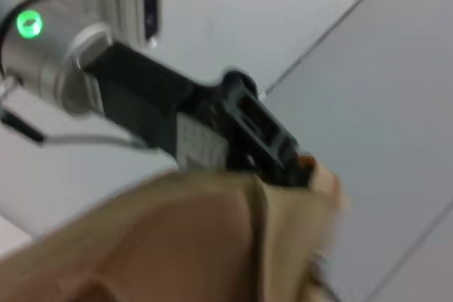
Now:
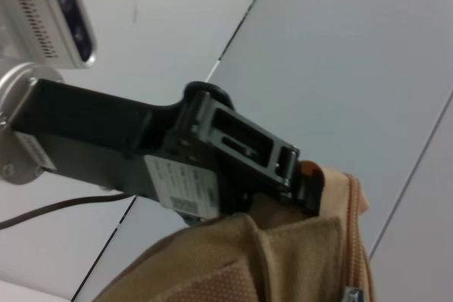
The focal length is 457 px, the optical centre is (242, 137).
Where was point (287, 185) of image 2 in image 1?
moved
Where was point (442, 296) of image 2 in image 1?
out of view
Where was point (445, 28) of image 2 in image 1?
out of view
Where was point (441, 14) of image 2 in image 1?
out of view
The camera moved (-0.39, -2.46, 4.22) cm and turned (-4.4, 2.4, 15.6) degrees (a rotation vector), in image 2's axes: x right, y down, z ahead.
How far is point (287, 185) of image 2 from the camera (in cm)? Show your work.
Same point in image 1: it moved, so can't triangulate
Estimated depth: about 18.3 cm
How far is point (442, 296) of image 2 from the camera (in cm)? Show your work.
Same point in image 1: out of view, so can't triangulate
Estimated depth: about 47.1 cm
